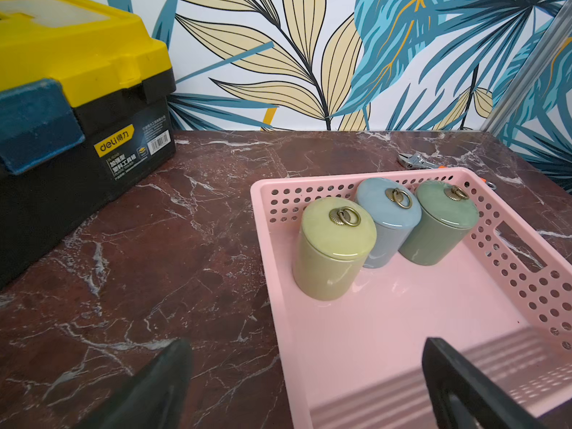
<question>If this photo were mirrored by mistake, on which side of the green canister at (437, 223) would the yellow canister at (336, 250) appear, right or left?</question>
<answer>right</answer>
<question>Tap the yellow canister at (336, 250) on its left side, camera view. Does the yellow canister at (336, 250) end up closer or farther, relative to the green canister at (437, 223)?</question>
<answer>closer</answer>
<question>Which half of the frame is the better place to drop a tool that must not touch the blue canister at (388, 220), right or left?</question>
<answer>left</answer>
